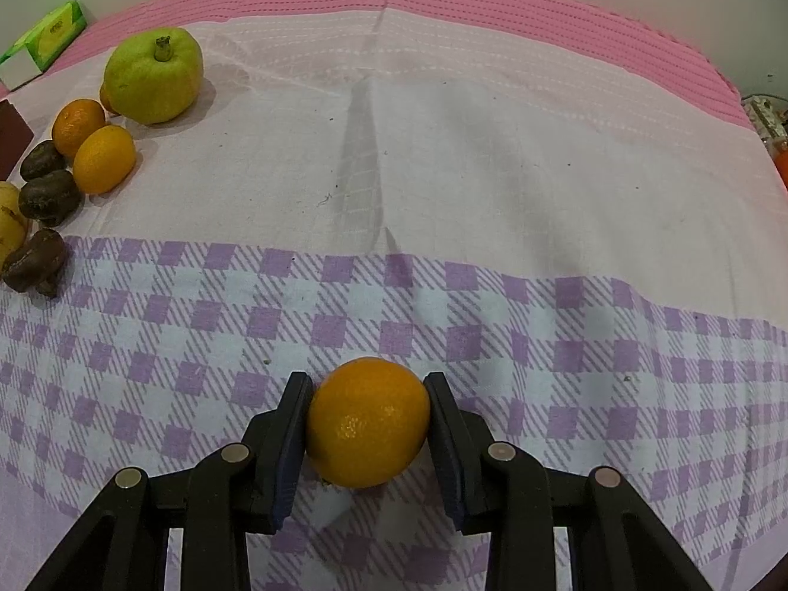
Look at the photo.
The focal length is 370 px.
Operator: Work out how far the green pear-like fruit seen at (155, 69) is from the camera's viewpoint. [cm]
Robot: 14.3 cm.
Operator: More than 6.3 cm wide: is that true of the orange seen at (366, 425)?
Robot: No
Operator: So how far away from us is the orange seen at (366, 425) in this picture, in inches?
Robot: Depth: 3.5 in.
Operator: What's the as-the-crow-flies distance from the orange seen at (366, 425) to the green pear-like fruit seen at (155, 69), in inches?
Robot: Roughly 7.6 in in a straight line.
